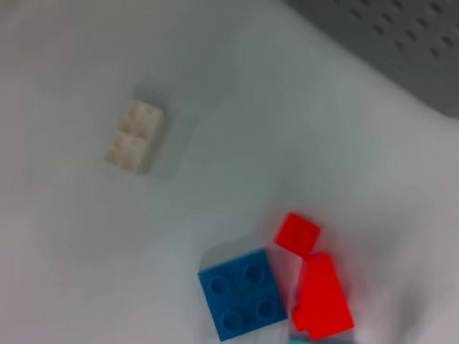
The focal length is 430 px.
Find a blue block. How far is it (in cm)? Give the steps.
Position in the image: (243, 294)
Endpoints: (230, 260), (255, 330)
Size in pixels = sqrt((255 - 230)**2 + (330 - 260)**2) = 74 px
Real size ~ 3.0 cm
Depth = focal length * real size / size in pixels = 430 * 3.0 / 74 = 17.4 cm
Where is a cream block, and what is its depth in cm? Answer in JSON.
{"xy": [137, 137], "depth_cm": 19.2}
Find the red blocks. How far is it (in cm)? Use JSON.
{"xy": [319, 297], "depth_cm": 18.2}
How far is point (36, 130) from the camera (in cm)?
20.0
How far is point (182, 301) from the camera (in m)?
0.194
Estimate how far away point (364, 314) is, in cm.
19.4
